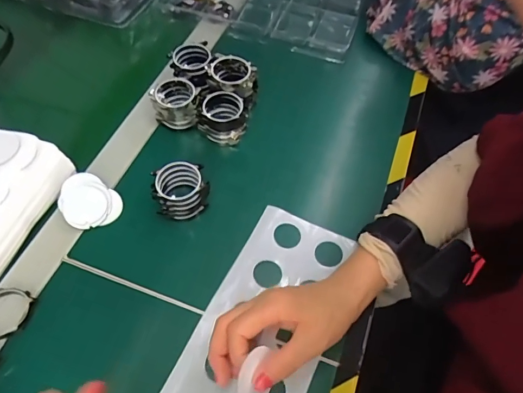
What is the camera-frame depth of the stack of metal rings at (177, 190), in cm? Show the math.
Opposite edges: (180, 161), (180, 220)
True size across the line of sight: about 6.2 cm
Size in the image = 220 - 161 = 59 px
Focal length: about 390 px
Distance = focal length * true size / size in the image = 390 * 6.2 / 59 = 41.0 cm
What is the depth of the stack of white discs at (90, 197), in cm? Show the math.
Opposite edges: (57, 201), (122, 201)
True size across the line of sight: about 6.8 cm
Size in the image = 122 - 57 = 65 px
Distance = focal length * true size / size in the image = 390 * 6.8 / 65 = 40.8 cm
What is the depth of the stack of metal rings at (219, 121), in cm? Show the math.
Opposite edges: (222, 90), (222, 145)
True size across the line of sight: about 6.5 cm
Size in the image = 145 - 90 = 55 px
Distance = focal length * true size / size in the image = 390 * 6.5 / 55 = 46.1 cm
